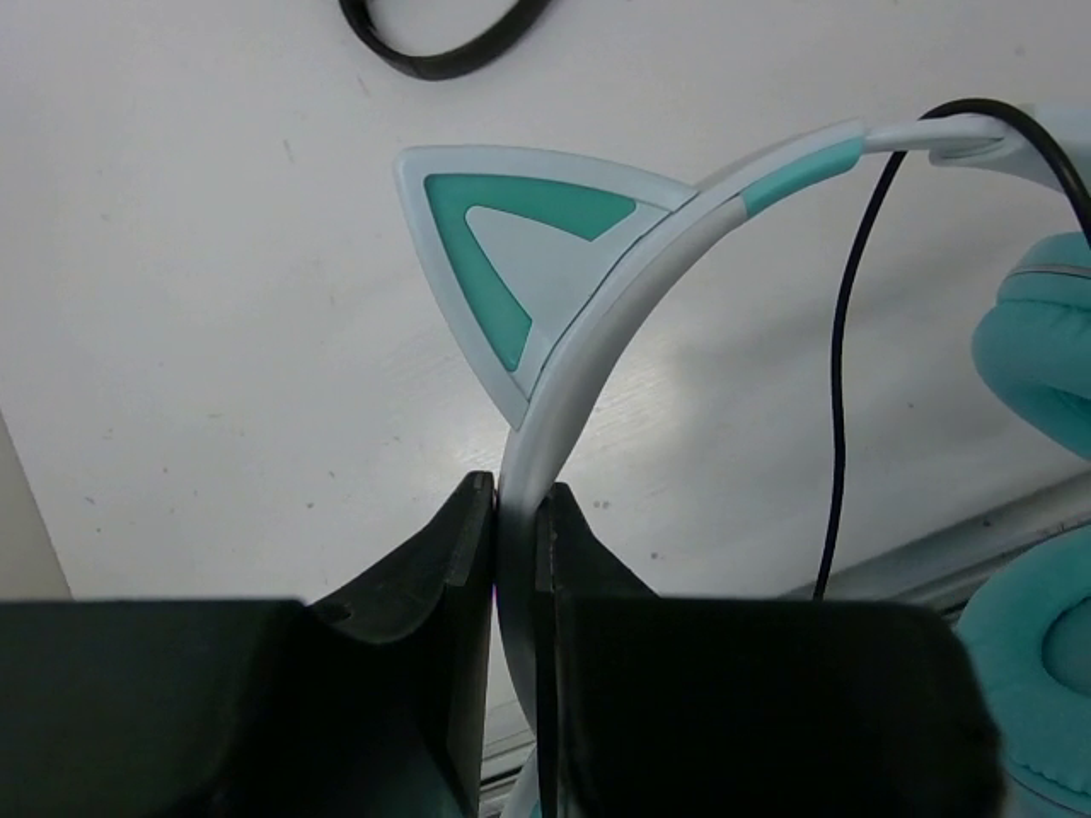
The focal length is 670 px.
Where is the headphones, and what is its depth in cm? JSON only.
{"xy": [551, 251], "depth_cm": 10.9}
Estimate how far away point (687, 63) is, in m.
0.362
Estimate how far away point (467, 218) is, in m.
0.108
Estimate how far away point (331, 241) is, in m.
0.421
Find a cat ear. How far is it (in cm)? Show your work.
Position in the image: (520, 230)
Endpoints: (402, 154), (590, 297)
Size in pixels = √((590 − 402)² + (297 − 154)²) = 236 px
Actual size ≈ 3.8 cm
Distance from the camera = focal length × actual size / size in pixels = 670 × 3.8 / 236 = 10.8 cm
